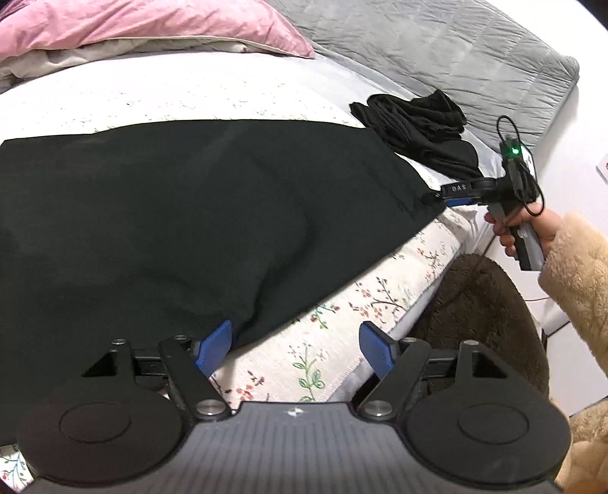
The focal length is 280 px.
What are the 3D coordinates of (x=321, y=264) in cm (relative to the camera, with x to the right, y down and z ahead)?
(1.8, 0.5, 21.5)

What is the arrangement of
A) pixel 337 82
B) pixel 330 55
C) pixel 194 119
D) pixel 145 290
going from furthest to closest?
1. pixel 330 55
2. pixel 337 82
3. pixel 194 119
4. pixel 145 290

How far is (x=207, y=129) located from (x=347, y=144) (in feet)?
0.578

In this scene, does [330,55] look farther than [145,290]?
Yes

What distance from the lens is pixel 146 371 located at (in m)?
0.085

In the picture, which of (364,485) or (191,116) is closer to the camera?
(364,485)

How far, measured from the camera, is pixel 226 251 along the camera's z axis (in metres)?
0.192

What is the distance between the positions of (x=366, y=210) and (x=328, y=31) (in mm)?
1074

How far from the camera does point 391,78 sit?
797 mm

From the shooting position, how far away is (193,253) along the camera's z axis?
181mm

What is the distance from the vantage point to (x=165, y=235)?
0.595 ft

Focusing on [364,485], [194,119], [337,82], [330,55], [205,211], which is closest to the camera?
[364,485]

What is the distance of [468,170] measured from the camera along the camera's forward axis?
449 millimetres

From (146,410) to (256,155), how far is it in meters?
0.257

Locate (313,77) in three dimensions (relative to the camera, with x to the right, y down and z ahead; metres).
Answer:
(0.043, -0.474, 0.624)

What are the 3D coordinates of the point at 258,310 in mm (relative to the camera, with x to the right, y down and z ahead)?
(-24, 33, 173)

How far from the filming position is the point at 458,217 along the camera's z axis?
35.9 centimetres

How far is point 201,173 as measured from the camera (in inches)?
9.01

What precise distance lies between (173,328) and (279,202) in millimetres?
141

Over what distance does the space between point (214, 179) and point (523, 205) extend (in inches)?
13.48

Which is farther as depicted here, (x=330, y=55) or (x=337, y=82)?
(x=330, y=55)

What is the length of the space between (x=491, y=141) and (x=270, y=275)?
89.4cm

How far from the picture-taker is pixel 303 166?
282 mm
